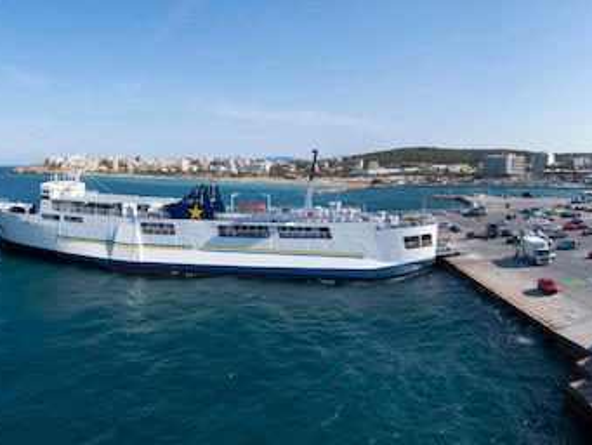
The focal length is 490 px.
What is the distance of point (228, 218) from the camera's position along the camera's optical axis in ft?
149

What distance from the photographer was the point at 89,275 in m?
44.3

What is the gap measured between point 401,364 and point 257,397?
26.5 ft

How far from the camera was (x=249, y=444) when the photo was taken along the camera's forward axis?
18694 mm

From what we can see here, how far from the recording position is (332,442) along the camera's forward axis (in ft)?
61.7

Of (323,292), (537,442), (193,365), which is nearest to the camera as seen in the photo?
(537,442)

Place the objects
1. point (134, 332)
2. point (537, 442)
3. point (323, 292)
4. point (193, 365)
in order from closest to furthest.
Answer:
1. point (537, 442)
2. point (193, 365)
3. point (134, 332)
4. point (323, 292)

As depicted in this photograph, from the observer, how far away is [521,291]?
35052 millimetres

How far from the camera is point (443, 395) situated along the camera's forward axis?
22.1 metres

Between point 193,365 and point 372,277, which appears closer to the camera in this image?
point 193,365

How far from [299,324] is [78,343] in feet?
43.5

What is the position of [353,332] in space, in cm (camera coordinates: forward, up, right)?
(3027, -690, 361)

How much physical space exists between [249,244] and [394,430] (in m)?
25.6

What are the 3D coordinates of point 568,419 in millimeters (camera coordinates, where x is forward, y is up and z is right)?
(19953, -8221, 11377)

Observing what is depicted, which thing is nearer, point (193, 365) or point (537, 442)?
point (537, 442)

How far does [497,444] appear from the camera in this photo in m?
18.4

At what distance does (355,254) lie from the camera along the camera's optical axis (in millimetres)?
41654

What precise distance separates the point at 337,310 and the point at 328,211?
11.9 meters

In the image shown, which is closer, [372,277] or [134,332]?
[134,332]

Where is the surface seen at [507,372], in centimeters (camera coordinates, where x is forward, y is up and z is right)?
(2407, -753, 1063)

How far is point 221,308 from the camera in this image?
1376 inches

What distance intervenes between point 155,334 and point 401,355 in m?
14.8

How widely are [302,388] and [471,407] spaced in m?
7.62
